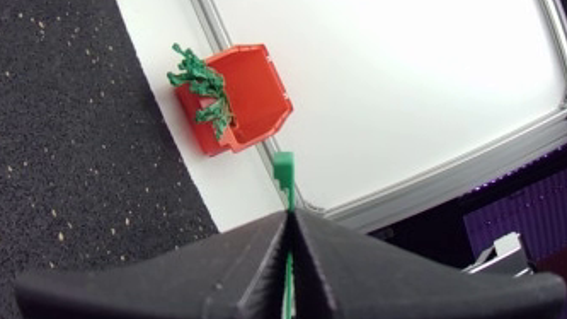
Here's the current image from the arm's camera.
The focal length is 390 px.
the surface at (x=538, y=169) vs the surface at (x=443, y=55) nearer camera = The surface at (x=443, y=55).
estimated depth of the surface at (x=252, y=118) = 75.9 centimeters.
the surface at (x=186, y=190) to the surface at (x=235, y=50) dist = 22.3 centimeters.
distance from the surface at (x=252, y=118) to the surface at (x=538, y=169) = 256.1 centimeters.
